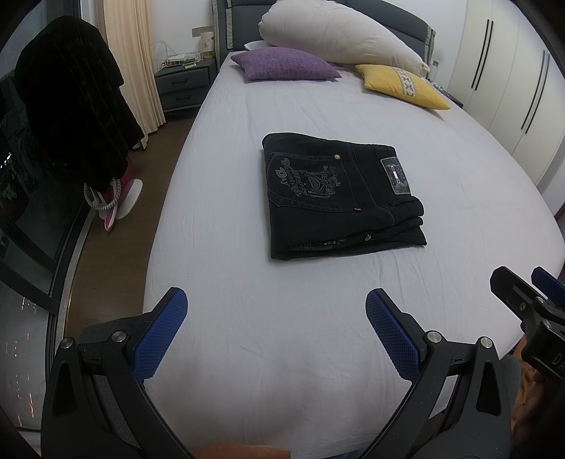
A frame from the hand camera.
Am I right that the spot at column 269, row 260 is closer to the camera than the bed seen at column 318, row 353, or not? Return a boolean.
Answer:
False
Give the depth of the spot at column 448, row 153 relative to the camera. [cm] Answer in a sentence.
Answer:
The distance from the camera to the spot at column 448, row 153 is 44.5 cm.
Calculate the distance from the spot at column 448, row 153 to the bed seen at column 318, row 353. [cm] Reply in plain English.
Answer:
Straight-line distance, the spot at column 448, row 153 to the bed seen at column 318, row 353: 62.0 cm.
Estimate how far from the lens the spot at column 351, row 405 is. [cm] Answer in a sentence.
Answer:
Along the camera's viewing axis, the spot at column 351, row 405 is 14.4 cm out.
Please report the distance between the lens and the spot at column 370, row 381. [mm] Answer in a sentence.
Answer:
The distance between the lens and the spot at column 370, row 381 is 158 mm.
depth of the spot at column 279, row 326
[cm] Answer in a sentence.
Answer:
The z-distance from the camera to the spot at column 279, row 326 is 19.1 cm.
